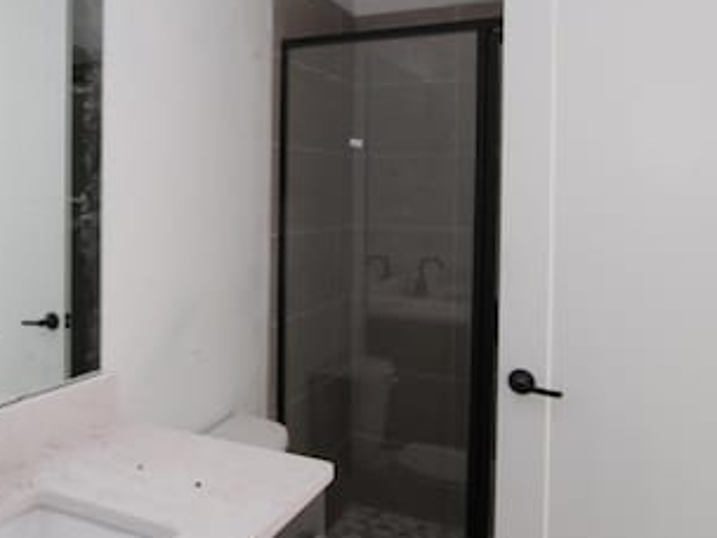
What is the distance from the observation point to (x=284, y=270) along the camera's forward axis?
229cm

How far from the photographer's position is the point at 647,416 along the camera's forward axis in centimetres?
169

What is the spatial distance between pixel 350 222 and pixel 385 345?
46 cm

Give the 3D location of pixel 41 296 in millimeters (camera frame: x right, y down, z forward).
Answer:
(-678, 57, 1315)

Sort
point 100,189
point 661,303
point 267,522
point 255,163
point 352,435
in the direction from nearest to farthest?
point 267,522, point 100,189, point 661,303, point 255,163, point 352,435

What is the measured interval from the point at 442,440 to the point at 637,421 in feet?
2.64

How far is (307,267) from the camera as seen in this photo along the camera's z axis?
7.75ft

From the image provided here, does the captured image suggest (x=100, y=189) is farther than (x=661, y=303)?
No

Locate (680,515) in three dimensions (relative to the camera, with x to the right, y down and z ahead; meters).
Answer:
(0.72, 0.55, 1.70)

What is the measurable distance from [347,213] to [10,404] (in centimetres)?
144

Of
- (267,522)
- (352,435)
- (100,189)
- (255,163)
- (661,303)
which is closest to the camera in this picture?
(267,522)

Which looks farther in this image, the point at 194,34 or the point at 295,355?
the point at 295,355

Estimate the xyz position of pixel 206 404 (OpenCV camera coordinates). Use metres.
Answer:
(-0.46, 0.39, 1.92)

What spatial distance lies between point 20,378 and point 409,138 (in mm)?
1461

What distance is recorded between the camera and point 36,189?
1.27 meters

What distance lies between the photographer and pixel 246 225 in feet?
6.80

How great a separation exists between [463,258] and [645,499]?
0.79 meters

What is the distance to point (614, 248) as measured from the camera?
1658 mm

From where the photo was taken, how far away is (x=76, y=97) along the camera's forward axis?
132cm

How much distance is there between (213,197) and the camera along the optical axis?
187cm

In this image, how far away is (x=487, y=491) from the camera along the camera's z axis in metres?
2.14

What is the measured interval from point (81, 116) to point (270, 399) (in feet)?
4.21

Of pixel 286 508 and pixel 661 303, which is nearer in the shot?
pixel 286 508
